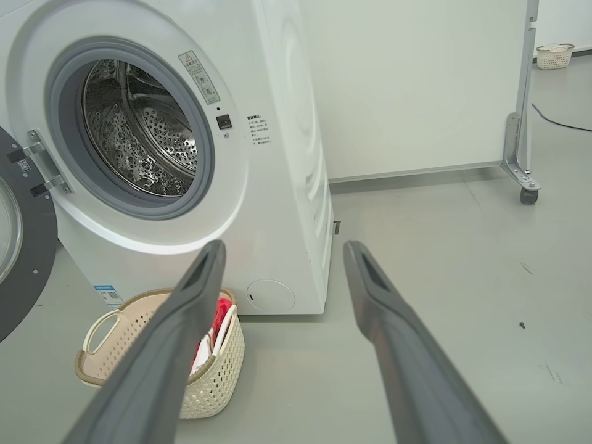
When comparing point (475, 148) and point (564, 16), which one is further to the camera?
point (564, 16)

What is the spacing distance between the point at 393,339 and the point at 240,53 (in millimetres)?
419

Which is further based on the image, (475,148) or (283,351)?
(475,148)

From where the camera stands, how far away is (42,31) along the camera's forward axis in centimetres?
41.3

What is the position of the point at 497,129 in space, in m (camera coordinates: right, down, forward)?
(0.608, -0.280, 0.951)

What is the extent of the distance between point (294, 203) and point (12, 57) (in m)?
0.512

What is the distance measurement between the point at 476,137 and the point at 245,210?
2.700 feet

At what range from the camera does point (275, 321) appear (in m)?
0.684

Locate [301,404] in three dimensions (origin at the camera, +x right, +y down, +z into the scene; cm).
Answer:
(1.0, 31.4, 52.1)

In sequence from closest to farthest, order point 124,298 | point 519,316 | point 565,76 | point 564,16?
point 519,316
point 124,298
point 565,76
point 564,16

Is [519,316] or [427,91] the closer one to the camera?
[519,316]

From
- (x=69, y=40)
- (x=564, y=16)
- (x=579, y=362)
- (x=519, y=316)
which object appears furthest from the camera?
(x=564, y=16)

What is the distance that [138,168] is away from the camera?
0.671m

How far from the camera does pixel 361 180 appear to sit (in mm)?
1227

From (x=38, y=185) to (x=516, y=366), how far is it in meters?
0.898

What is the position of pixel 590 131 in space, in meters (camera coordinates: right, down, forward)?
(1.157, -0.358, 1.229)

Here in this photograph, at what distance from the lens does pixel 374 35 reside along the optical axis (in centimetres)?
85.2

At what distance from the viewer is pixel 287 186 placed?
491 mm

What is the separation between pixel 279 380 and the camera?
1.845ft

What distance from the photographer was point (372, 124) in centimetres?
99.6

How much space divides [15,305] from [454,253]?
36.62 inches

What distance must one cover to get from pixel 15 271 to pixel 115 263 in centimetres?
19.3

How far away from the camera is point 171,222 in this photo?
0.588 m
